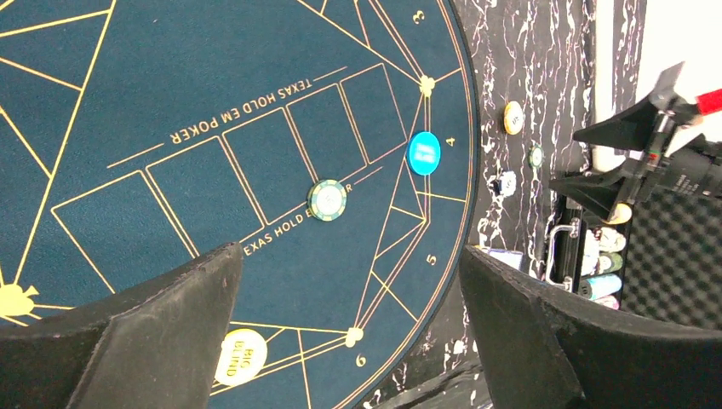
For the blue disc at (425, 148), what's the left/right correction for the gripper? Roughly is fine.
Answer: 8 centimetres to the right.
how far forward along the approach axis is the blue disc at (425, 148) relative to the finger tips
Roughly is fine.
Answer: Roughly 24 centimetres.
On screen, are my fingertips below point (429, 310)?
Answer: No.
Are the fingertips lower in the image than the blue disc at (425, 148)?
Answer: Yes.
